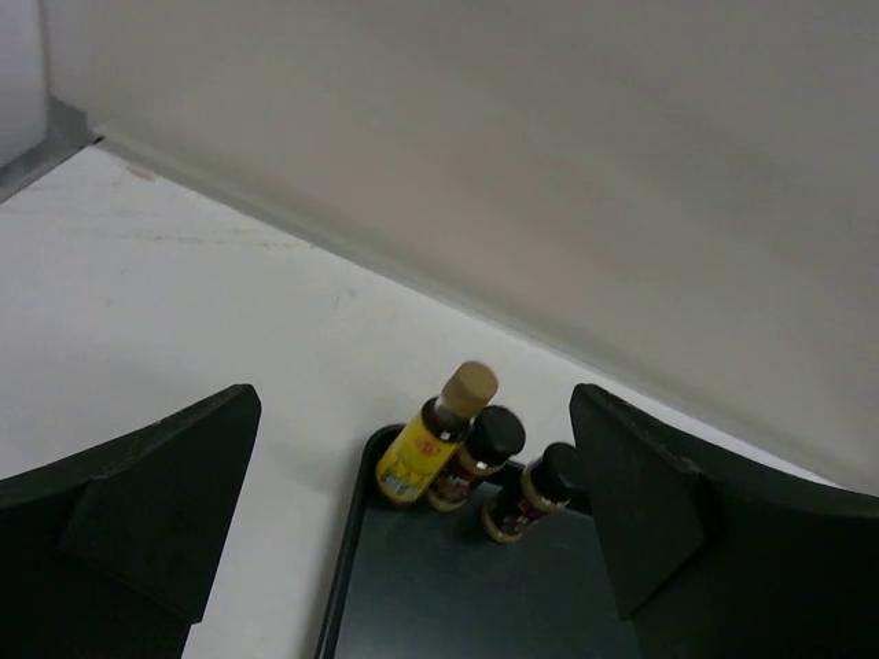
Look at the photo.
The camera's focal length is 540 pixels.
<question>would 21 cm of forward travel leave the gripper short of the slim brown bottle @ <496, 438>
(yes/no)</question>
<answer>no</answer>
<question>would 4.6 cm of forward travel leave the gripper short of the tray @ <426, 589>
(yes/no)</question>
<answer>no</answer>
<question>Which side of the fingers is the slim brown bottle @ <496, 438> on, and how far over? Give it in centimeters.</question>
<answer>5.1 cm right</answer>
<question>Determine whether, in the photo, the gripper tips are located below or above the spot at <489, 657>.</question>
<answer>above</answer>
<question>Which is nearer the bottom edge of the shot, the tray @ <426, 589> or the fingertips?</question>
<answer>the tray @ <426, 589></answer>
